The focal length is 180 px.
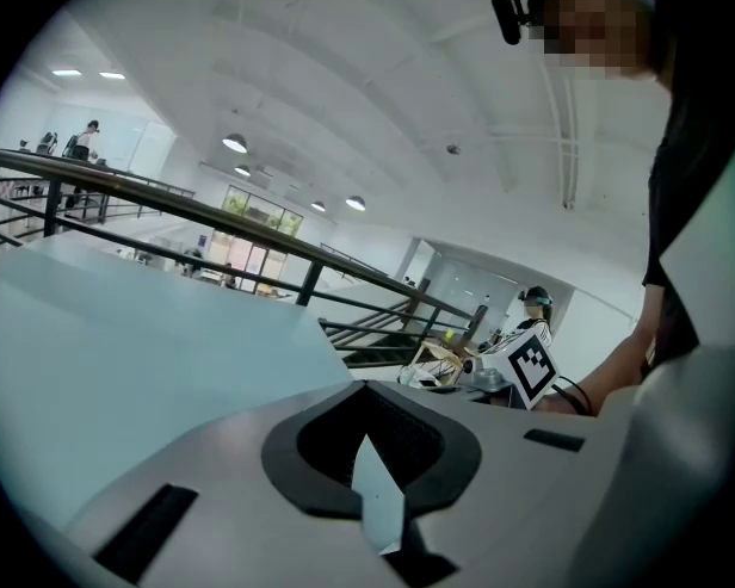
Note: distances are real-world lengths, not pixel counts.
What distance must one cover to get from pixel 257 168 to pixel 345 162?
3220 millimetres

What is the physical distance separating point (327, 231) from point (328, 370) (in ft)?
21.332

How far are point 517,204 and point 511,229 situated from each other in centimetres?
54.1

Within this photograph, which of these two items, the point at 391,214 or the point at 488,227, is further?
the point at 391,214

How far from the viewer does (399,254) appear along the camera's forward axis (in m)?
4.765

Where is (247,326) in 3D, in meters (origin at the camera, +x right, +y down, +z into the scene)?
(-0.370, 0.101, 0.493)

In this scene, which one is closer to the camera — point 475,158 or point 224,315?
point 224,315

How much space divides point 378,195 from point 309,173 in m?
2.559

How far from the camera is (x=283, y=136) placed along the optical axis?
3.731 meters

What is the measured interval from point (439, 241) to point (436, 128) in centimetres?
231.4

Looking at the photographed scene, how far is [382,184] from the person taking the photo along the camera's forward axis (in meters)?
4.929

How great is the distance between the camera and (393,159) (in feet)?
12.330

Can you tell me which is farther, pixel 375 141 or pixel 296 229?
pixel 296 229

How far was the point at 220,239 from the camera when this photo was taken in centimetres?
610.9

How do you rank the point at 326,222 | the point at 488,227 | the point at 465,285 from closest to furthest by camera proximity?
the point at 488,227 < the point at 465,285 < the point at 326,222

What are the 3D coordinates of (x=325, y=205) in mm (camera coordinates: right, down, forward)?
(-1553, -3249, 6110)

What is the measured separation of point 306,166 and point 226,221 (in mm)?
6100

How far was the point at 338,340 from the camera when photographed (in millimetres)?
3092

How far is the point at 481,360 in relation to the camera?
0.191 m

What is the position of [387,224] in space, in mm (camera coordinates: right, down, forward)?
(577, -2021, 5029)

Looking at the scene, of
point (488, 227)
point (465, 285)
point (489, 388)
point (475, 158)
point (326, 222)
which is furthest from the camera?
point (326, 222)

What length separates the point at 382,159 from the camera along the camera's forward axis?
390.4 cm

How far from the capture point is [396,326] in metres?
3.935
